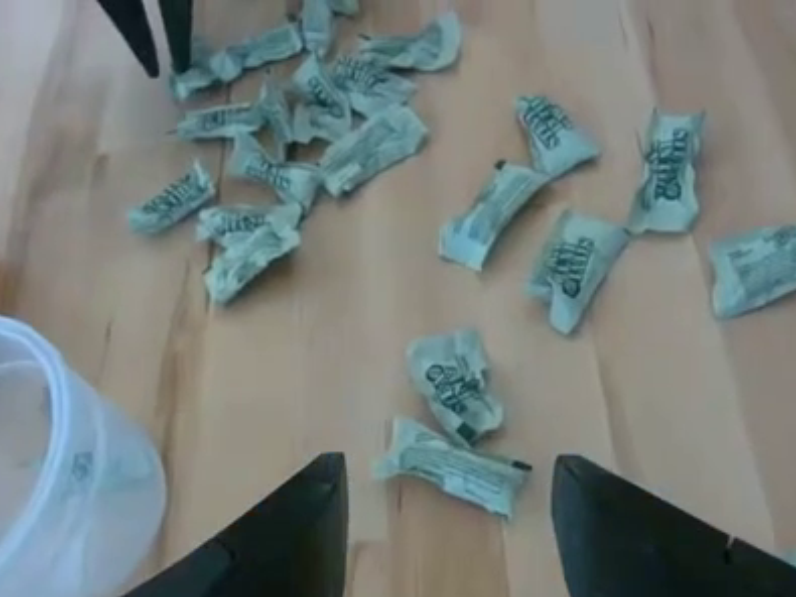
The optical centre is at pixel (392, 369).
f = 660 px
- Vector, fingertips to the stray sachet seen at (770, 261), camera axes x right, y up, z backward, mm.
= (133, 60, -136)
